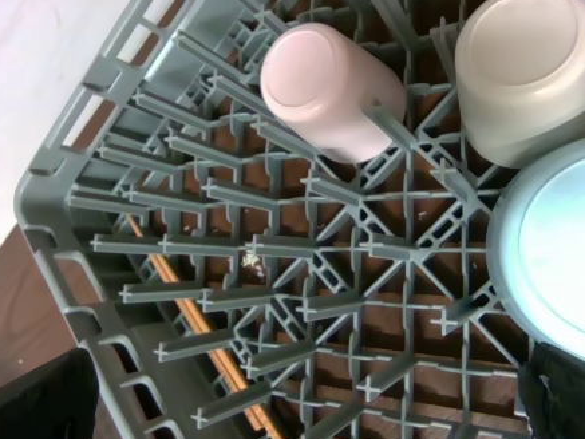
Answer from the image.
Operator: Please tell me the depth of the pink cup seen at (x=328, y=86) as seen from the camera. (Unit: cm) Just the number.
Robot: 23.6
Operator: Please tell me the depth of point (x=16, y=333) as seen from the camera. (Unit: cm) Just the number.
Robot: 54.1
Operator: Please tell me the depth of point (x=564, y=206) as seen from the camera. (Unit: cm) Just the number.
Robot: 18.5
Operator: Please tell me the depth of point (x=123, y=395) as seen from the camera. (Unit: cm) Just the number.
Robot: 31.5
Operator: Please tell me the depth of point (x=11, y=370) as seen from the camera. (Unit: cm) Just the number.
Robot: 54.1
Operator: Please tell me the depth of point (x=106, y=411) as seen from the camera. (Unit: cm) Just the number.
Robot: 44.7
